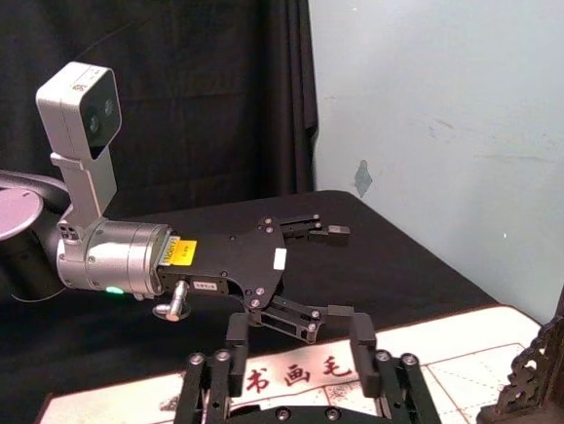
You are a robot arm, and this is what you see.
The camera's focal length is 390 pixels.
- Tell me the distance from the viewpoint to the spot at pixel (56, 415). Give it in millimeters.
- 327 millimeters
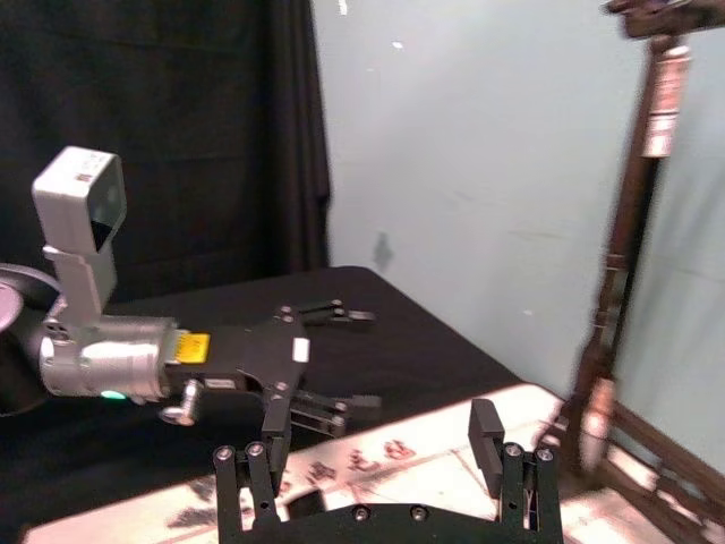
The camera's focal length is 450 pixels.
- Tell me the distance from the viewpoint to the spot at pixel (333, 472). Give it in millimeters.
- 375 millimeters
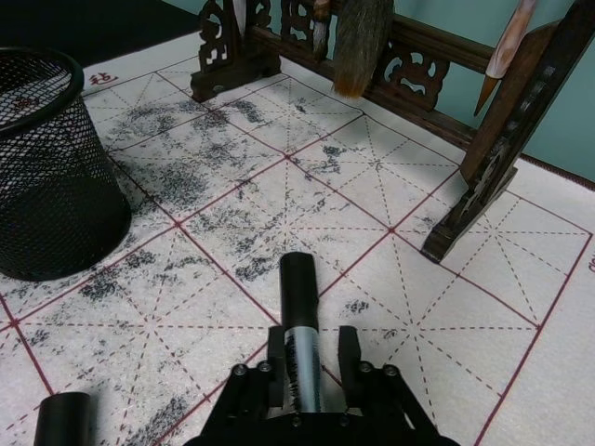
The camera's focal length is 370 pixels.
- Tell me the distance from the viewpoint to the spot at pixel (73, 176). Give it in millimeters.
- 183 millimeters
